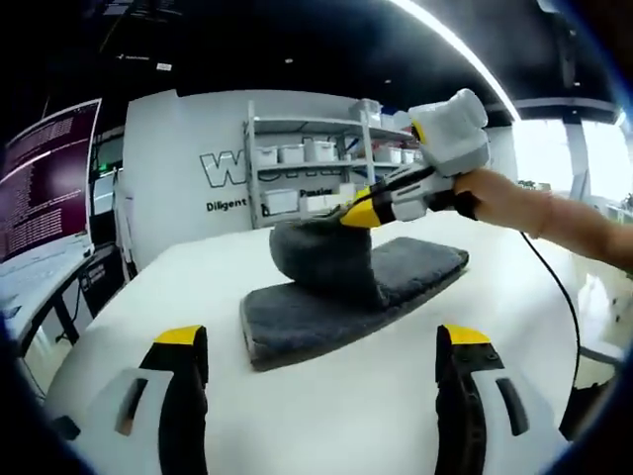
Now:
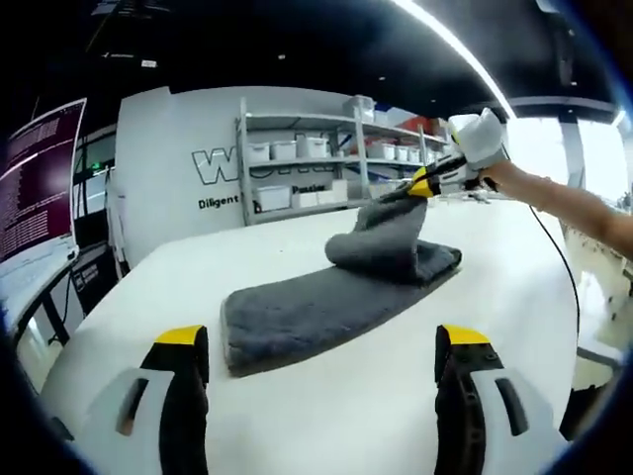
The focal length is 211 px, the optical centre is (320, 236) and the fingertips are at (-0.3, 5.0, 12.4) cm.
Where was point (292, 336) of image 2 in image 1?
[312, 332]
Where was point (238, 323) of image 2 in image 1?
[258, 320]
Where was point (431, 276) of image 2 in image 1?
[440, 277]
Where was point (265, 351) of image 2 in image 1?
[287, 346]
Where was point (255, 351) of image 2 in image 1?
[277, 346]
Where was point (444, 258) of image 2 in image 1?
[452, 259]
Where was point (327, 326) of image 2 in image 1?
[344, 322]
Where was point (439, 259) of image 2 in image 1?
[447, 260]
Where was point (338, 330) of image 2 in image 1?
[355, 326]
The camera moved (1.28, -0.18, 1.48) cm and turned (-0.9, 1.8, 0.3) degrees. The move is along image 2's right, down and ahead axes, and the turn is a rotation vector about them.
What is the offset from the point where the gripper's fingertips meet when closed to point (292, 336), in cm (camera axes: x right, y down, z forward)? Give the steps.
Same point in image 1: (312, 332)
Lens distortion: too large to triangulate
Depth ≈ 18.7 cm
Right of the camera ≈ -2.7 cm
Down from the camera ≈ 9.7 cm
Offset = (right, down, depth) - fingertips = (-2.7, 9.7, 18.7) - (-0.3, 5.0, 12.4) = (-2.4, 4.7, 6.3) cm
Between the fingers? no
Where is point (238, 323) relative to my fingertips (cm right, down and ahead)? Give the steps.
Same point in image 1: (258, 320)
Lens distortion: too large to triangulate
Depth ≈ 21.2 cm
Right of the camera ≈ -9.3 cm
Down from the camera ≈ 9.8 cm
Offset = (right, down, depth) - fingertips = (-9.3, 9.8, 21.2) - (-0.3, 5.0, 12.4) = (-9.0, 4.8, 8.8) cm
Between the fingers? no
